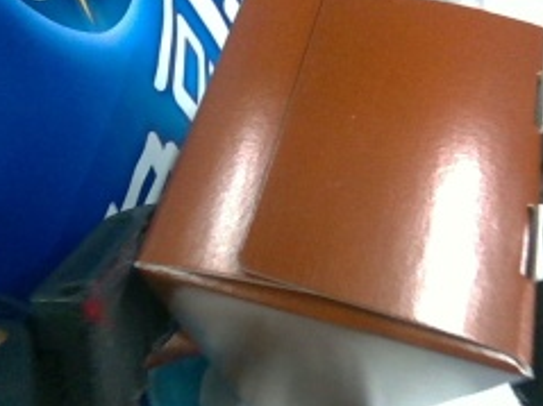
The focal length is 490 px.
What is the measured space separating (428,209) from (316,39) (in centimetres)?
3.4

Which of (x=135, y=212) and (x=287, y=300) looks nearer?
(x=287, y=300)

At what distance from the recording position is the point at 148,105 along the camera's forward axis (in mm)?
106

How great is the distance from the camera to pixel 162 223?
0.07 metres

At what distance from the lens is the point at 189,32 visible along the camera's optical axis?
130 mm

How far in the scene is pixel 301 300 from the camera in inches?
2.67

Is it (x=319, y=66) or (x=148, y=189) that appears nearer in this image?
(x=319, y=66)

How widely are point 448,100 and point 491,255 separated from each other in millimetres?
25

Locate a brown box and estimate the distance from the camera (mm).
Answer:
[357, 157], 74 mm

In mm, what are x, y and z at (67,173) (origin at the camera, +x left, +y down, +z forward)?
(34, -5, 81)

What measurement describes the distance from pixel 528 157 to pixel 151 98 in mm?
74

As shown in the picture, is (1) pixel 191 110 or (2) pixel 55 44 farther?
(1) pixel 191 110

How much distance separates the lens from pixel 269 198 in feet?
0.24

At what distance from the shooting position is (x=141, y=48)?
4.20 inches

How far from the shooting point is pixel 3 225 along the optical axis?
6.9 centimetres

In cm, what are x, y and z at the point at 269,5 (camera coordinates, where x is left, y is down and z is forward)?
(0.0, -3.4, 8.8)

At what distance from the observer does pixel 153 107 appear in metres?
0.11

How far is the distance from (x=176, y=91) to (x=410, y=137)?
65 millimetres
